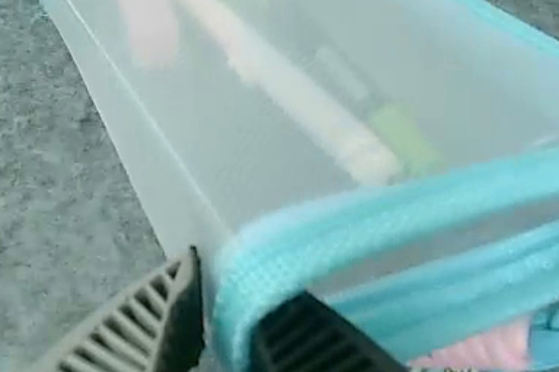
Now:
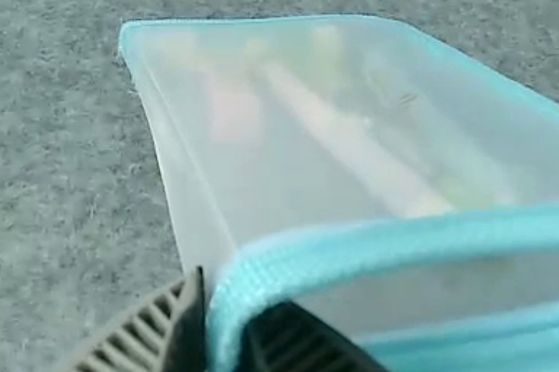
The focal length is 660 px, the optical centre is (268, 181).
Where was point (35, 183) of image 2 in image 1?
out of view
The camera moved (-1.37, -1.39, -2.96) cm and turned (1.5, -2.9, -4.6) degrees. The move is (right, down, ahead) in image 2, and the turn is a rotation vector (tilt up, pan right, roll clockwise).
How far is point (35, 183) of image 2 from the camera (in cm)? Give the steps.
Match in image 1: out of view, so can't triangulate
Estimated depth ≈ 22.0 cm
